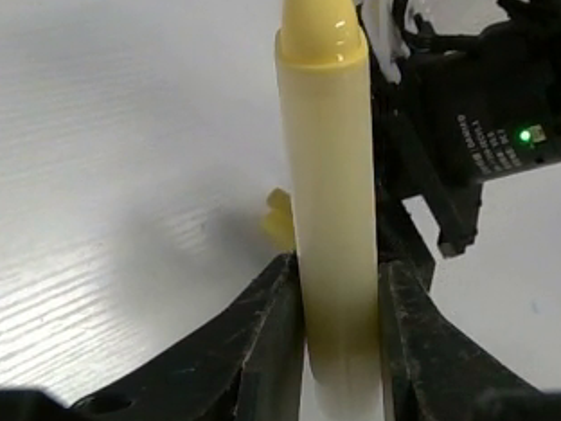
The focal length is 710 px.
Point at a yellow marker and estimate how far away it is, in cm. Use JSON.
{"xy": [322, 49], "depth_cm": 10.4}
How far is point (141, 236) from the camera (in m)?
0.327
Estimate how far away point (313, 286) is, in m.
0.124
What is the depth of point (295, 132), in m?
0.112
